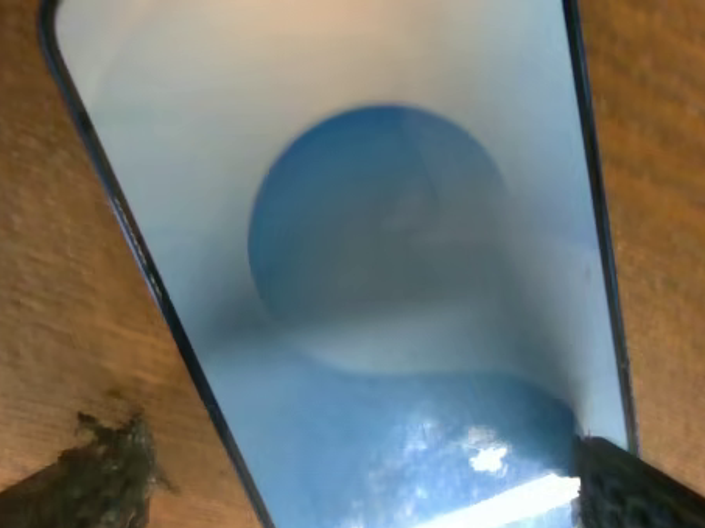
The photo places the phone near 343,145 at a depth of 9 cm.
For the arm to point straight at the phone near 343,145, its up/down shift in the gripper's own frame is 6 cm up.
